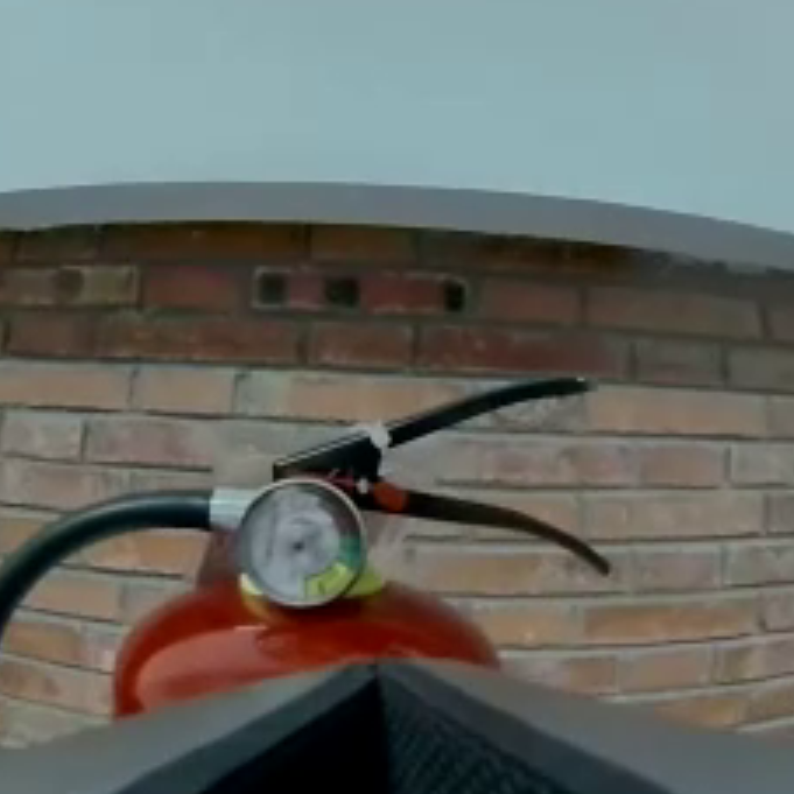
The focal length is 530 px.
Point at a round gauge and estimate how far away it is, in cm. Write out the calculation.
Pixel: (299, 543)
Edge pixels: (302, 480), (302, 606)
Size in the image = 606 − 480 = 126 px
True size ≈ 3.7 cm
Depth = focal length × true size ÷ size in the image = 530 × 3.7 ÷ 126 = 15.6 cm
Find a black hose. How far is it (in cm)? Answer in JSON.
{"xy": [106, 519], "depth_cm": 16.4}
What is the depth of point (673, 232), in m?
0.46
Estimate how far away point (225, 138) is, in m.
0.42
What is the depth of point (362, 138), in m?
0.42
